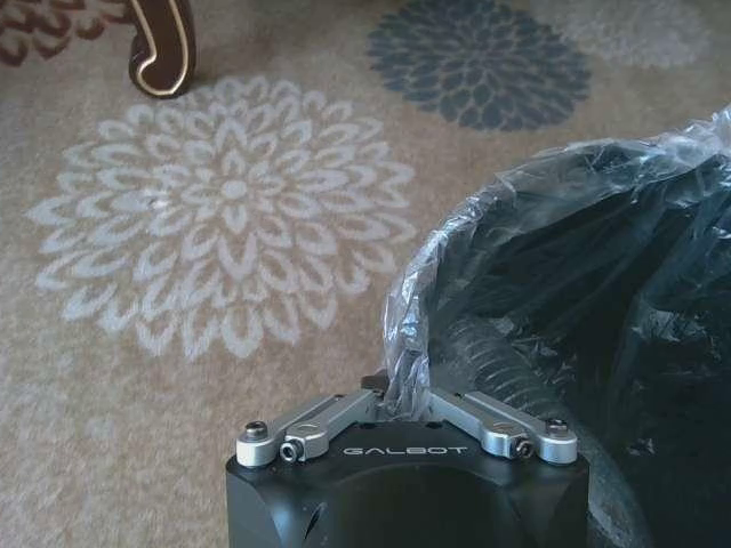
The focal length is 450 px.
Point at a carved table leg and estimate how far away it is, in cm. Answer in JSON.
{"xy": [163, 45], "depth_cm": 57.7}
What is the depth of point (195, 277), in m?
0.488
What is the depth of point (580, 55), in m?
0.771
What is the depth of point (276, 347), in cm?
45.3
